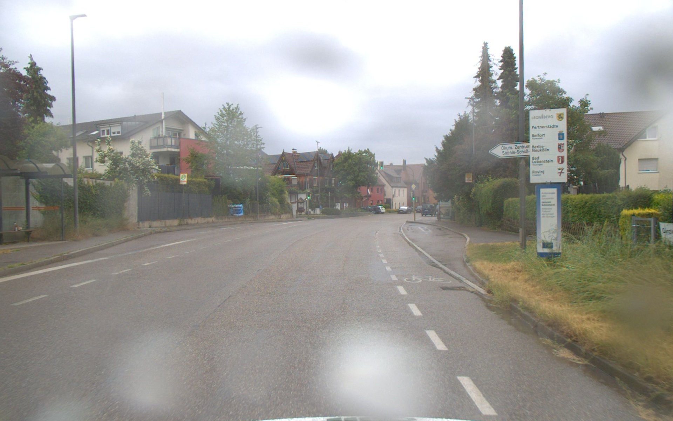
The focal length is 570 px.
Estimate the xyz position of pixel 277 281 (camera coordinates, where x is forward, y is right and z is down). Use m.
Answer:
(11.82, -1.35, 1.49)

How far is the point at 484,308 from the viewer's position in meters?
8.91

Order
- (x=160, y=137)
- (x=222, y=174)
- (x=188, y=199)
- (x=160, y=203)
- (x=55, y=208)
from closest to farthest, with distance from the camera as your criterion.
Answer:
(x=55, y=208)
(x=160, y=203)
(x=188, y=199)
(x=222, y=174)
(x=160, y=137)

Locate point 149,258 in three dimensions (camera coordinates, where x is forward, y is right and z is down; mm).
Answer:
(16750, -5700, 1436)

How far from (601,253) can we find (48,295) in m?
9.34

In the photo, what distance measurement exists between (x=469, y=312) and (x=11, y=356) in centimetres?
602

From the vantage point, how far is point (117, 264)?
14728 mm

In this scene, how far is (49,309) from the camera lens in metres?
8.28

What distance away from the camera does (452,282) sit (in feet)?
39.5

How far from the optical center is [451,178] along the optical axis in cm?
3855

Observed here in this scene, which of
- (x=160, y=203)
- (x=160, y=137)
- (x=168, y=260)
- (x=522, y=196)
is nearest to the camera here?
(x=168, y=260)

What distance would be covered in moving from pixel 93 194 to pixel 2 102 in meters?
7.62

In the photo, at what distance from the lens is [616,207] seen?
52.5 feet

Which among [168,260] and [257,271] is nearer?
[257,271]

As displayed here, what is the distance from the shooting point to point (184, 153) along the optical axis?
194ft

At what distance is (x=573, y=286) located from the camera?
7955 mm

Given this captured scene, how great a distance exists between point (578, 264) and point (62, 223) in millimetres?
19017

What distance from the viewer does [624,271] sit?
24.8ft

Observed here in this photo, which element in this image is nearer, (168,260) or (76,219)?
(168,260)

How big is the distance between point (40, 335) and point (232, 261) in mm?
9414

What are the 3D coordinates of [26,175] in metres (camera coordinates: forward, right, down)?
(19.09, -10.63, -1.00)

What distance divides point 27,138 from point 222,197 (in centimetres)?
2610

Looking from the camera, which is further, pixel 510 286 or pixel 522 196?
pixel 522 196
